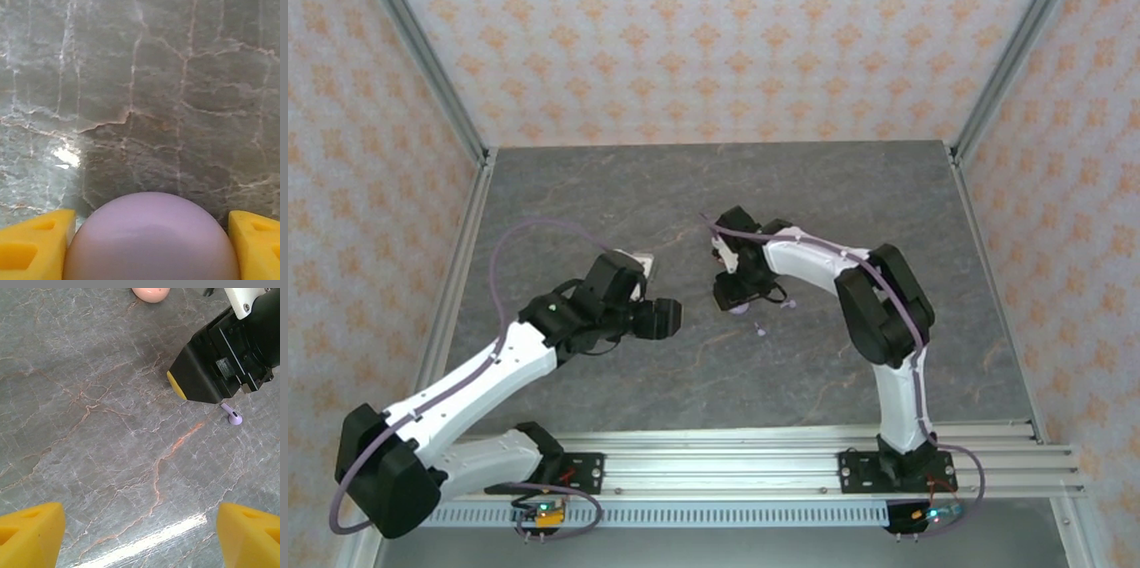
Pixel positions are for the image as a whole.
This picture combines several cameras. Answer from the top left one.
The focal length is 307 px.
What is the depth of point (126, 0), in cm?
8.3
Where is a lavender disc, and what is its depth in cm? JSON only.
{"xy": [152, 246], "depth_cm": 7.3}
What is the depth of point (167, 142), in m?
0.09
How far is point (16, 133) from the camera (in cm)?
9.9
